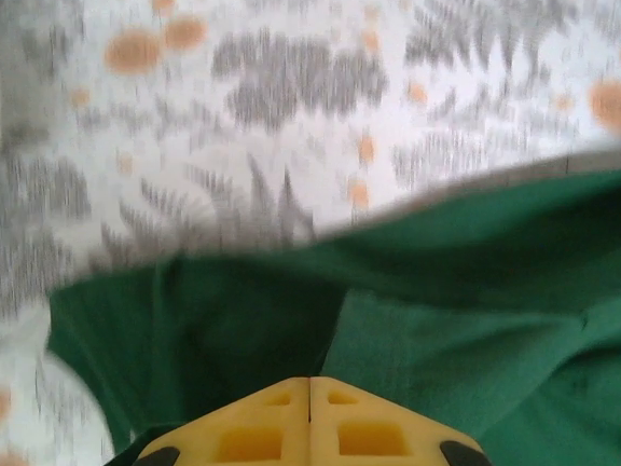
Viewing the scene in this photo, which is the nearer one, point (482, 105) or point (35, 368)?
point (35, 368)

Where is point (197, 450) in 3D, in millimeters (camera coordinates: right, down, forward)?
(-17, 33, 62)

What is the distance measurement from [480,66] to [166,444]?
13.52 inches

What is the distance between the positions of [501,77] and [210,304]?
27.2cm

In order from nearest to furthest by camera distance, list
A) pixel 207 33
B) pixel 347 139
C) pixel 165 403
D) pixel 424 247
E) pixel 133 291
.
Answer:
pixel 165 403
pixel 133 291
pixel 424 247
pixel 347 139
pixel 207 33

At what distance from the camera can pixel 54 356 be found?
235 mm

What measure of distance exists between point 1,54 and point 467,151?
13.67 inches

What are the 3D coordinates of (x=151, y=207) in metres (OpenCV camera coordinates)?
(-0.103, -0.016, 0.271)

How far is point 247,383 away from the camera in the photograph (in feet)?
0.741

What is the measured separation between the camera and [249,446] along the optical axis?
0.071 m

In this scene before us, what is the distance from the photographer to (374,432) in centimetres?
7.0

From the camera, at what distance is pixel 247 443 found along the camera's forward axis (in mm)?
71

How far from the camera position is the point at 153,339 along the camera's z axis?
22.8cm

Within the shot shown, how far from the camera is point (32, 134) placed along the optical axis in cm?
28.4

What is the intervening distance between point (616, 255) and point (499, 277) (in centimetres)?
7.0

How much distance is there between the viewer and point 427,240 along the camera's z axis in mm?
269

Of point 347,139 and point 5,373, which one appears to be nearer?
point 5,373

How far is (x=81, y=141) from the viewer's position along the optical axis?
0.933ft

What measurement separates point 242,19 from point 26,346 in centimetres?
27.4

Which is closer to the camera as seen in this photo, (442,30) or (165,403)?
(165,403)

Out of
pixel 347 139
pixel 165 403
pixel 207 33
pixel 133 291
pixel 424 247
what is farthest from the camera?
pixel 207 33

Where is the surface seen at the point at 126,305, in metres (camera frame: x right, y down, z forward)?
(-0.105, 0.041, 0.235)
